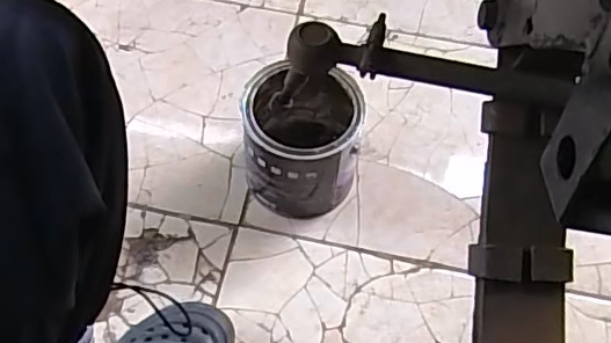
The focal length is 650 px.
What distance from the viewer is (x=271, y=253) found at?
84.4 centimetres

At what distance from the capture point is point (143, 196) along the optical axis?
873 millimetres

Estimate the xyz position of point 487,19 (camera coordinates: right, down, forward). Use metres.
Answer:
(0.139, -0.117, 0.491)

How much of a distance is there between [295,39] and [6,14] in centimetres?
20.7

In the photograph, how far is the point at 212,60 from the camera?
3.283ft

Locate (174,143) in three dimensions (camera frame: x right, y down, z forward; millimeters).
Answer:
(-187, -41, 924)

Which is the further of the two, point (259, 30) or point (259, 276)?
point (259, 30)

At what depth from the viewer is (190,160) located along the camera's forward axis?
0.910 metres

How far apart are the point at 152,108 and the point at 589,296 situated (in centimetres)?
64.5

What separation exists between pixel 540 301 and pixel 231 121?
0.574m

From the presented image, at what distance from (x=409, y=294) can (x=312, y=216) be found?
16.1 centimetres

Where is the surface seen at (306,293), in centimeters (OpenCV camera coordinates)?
(0.1, 15.1, 81.5)

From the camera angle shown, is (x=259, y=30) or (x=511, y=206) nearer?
(x=511, y=206)

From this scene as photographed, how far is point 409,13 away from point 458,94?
0.693 ft

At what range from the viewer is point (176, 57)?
1.002 m

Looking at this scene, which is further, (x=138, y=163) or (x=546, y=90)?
(x=138, y=163)

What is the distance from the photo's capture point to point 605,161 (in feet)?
1.051

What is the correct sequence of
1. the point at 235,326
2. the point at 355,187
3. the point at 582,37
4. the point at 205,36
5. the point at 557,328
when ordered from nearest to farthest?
the point at 582,37
the point at 557,328
the point at 235,326
the point at 355,187
the point at 205,36

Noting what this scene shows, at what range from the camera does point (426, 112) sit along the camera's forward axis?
96.5 cm

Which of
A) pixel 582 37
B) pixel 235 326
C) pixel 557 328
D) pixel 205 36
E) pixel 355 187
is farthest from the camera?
pixel 205 36

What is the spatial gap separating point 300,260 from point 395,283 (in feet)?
0.404

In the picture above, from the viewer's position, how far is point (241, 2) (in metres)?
1.076

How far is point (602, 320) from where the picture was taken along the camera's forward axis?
0.809 metres
